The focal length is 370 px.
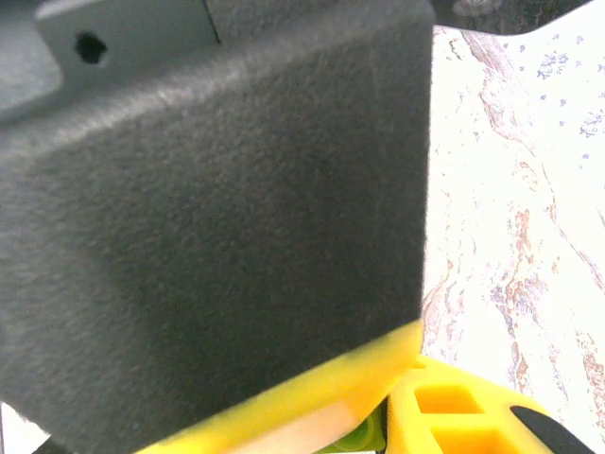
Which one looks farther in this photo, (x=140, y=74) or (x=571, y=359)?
(x=571, y=359)

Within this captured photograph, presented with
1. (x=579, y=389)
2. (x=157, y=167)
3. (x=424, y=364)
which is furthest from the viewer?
(x=579, y=389)

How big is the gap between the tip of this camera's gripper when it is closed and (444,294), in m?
0.317

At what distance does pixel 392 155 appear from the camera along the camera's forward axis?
0.123 ft

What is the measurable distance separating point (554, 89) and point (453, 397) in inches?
26.40

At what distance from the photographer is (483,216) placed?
437 mm

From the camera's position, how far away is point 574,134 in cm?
56.1

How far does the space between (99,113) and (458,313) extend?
0.391 metres

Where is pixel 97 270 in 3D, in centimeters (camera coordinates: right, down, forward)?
(-1.8, 0.4, 3.3)

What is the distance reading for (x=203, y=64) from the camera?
3.3cm

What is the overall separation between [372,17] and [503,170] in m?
0.520

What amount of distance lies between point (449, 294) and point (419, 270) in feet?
1.192

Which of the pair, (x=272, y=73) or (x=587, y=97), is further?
(x=587, y=97)

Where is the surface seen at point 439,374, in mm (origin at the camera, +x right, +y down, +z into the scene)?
(27, 30, 74)

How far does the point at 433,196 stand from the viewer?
0.429 meters

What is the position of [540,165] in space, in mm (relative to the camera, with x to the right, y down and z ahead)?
(329, -85, 508)

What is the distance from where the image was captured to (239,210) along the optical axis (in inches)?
1.37

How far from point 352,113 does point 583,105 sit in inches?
26.58

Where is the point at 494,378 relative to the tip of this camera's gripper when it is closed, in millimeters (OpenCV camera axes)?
(182, 109, 256)

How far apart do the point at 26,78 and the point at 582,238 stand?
1.908 feet

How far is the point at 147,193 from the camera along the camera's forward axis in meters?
0.033

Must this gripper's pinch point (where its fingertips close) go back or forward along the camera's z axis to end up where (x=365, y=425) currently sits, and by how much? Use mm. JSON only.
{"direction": "back", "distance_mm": 26}

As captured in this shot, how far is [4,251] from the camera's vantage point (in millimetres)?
31

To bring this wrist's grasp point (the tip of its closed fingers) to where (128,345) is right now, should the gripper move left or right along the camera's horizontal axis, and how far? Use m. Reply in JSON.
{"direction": "left", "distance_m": 0.018}

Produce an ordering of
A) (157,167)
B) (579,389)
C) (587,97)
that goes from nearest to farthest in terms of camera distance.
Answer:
(157,167), (579,389), (587,97)

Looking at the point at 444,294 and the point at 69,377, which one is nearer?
the point at 69,377

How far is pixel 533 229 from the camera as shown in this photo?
17.77 inches
